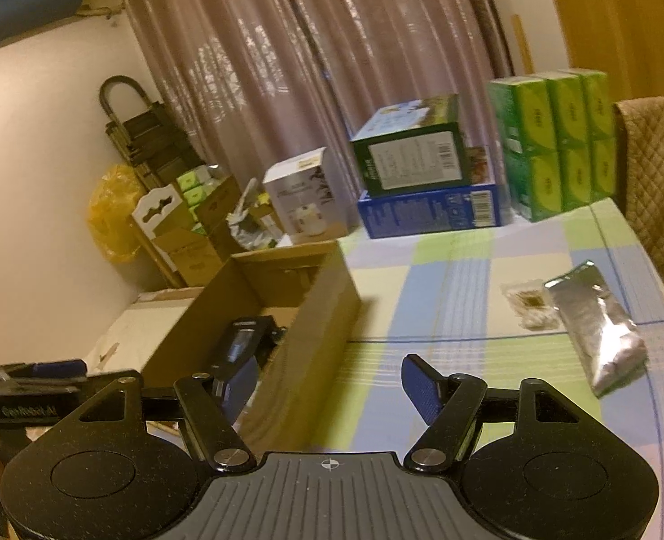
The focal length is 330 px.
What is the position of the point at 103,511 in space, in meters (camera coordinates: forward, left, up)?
(0.034, 0.037, -0.038)

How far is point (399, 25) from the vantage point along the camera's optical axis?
118.9 cm

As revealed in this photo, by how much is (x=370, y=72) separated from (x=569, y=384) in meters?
1.502

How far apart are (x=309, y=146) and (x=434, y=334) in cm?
149.7

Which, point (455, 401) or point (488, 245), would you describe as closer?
point (455, 401)

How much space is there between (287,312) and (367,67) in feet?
4.239

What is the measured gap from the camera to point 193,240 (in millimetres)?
1295

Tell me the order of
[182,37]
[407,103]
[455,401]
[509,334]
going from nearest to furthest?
[455,401] < [509,334] < [407,103] < [182,37]

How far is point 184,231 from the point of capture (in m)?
1.267

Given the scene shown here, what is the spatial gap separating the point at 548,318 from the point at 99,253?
6.133ft

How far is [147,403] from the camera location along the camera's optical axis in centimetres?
7.7

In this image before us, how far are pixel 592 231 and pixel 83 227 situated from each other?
1.988 m

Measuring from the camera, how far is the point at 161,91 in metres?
1.743

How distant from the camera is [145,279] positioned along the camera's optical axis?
5.586 ft

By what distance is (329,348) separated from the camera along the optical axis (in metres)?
0.446

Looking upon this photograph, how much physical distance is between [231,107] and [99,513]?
197.8cm

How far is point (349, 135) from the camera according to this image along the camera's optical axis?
5.221ft

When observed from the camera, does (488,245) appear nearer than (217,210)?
Yes

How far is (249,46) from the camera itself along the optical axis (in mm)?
1411

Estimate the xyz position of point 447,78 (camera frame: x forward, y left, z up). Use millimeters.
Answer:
(1259, -515, 854)

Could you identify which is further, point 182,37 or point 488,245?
point 182,37

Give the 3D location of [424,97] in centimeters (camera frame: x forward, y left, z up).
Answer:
(139.1, -43.4, 81.4)

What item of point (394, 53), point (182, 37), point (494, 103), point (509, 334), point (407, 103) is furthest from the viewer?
point (182, 37)
